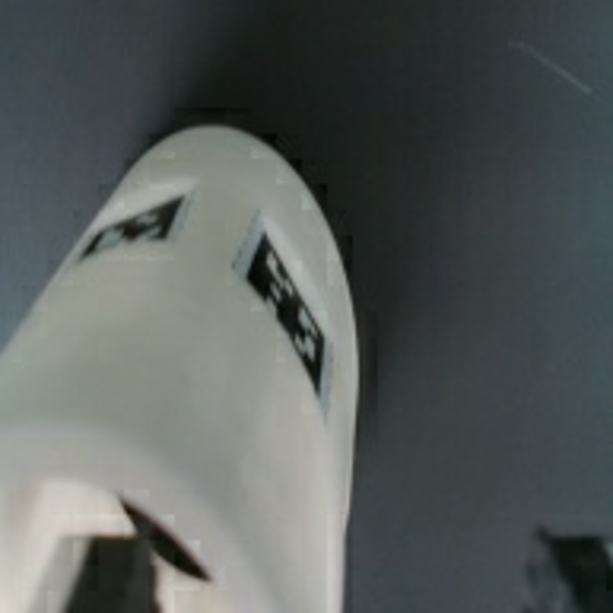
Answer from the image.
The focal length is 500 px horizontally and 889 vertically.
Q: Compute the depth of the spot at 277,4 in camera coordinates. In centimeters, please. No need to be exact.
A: 15 centimeters
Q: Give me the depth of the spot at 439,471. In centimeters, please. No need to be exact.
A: 16 centimeters
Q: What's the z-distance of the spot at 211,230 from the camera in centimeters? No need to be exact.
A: 10 centimeters
